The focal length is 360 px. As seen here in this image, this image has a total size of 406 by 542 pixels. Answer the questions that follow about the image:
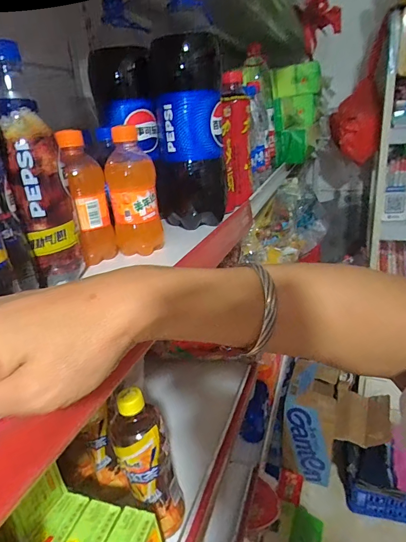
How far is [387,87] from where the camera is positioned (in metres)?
1.121

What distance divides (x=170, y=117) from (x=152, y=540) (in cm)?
52.2

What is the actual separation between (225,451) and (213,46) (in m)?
0.603

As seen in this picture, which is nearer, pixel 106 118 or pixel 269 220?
pixel 106 118

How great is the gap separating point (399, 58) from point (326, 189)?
59.1cm

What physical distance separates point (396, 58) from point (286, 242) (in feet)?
2.153

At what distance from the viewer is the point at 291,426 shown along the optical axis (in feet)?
4.682

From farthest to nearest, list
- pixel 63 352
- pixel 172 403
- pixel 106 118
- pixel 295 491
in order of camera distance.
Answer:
pixel 295 491
pixel 172 403
pixel 106 118
pixel 63 352

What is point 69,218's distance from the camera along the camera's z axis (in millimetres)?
379

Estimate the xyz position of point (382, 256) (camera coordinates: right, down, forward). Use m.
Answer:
(0.768, -0.063, 1.526)

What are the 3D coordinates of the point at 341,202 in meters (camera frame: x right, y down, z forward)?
(0.635, -0.315, 1.632)

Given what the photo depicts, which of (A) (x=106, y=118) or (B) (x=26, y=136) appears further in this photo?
(A) (x=106, y=118)

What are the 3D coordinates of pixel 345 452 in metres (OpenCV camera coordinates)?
(0.560, 0.711, 1.401)

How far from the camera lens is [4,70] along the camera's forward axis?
0.330 m

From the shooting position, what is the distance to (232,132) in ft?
2.042

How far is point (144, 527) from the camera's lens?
1.269 feet

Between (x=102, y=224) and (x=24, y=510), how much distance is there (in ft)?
1.068

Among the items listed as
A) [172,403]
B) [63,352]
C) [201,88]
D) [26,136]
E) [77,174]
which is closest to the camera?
[63,352]

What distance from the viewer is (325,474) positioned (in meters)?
1.443

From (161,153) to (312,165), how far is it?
1.202 meters

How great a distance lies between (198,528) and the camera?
46.2cm

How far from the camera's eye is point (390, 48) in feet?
3.641

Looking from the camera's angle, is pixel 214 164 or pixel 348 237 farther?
pixel 348 237
